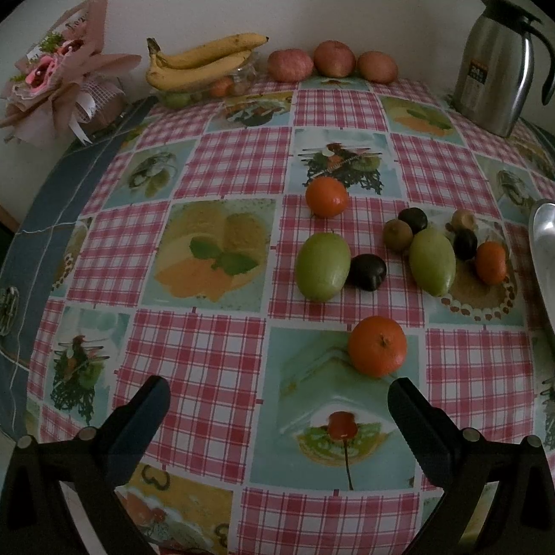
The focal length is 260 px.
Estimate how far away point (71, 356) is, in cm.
21.0
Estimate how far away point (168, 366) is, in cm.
19.6
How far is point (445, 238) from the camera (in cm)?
17.0
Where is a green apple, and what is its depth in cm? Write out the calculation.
Pixel: (323, 259)
Edges: (318, 301), (326, 232)
Apparent size = √((326 - 318)² + (301 - 232)²) = 69 px
Actual size ≈ 5.0 cm
Distance = focal length × actual size / apparent size = 260 × 5.0 / 69 = 18.8 cm
